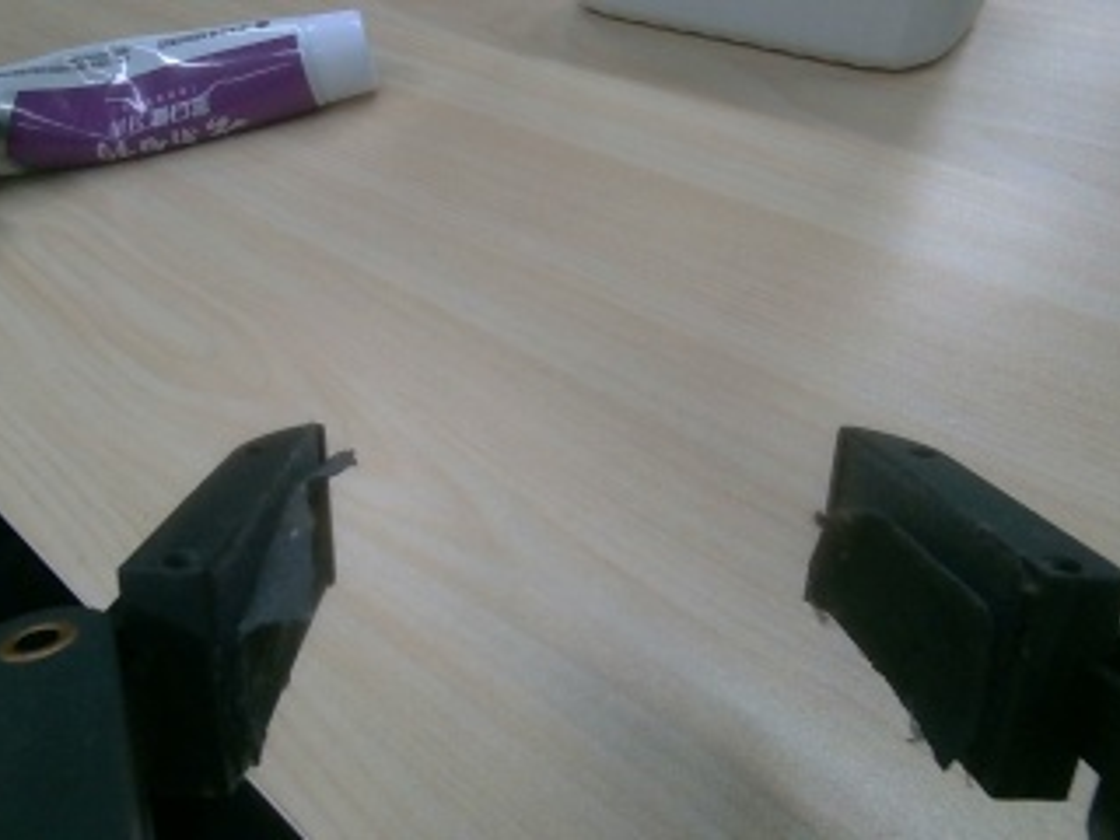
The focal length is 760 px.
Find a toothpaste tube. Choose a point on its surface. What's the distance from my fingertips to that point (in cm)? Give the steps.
Where the fingertips would meet: at (566, 464), depth ≈ 11.2 cm
Toothpaste tube: at (103, 103), depth ≈ 25.1 cm
Forward = object depth - fingertip depth = 25.1 - 11.2 = 13.9 cm
Right of the fingertips ≈ -14.3 cm
Down from the fingertips ≈ -11.2 cm
Straight-line distance = √(forward² + right² + down²) = √(13.9² + (-14.3)² + (-11.2)²) = 22.9 cm
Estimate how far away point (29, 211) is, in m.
0.262
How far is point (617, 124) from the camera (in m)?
0.252
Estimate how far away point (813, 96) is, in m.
0.249
